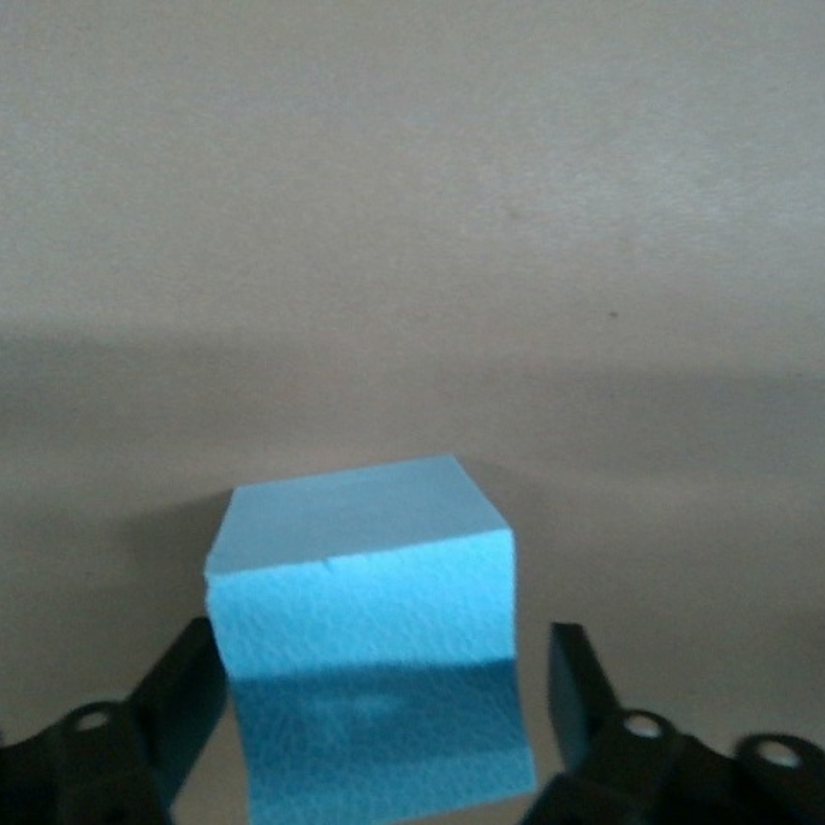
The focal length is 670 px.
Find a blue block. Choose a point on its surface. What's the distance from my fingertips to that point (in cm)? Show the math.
Where the fingertips would meet: pixel (388, 671), depth ≈ 16.4 cm
Blue block: pixel (361, 585), depth ≈ 12.5 cm
Ahead = object depth − fingertip depth = 12.5 − 16.4 = -3.9 cm
Right of the fingertips ≈ -0.2 cm
Down from the fingertips ≈ -3.1 cm
Distance = √(ahead² + right² + down²) = √((-3.9)² + (-0.2)² + (-3.1)²) = 5.0 cm
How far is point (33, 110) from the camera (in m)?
0.149
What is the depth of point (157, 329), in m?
0.162
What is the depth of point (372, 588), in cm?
12.6
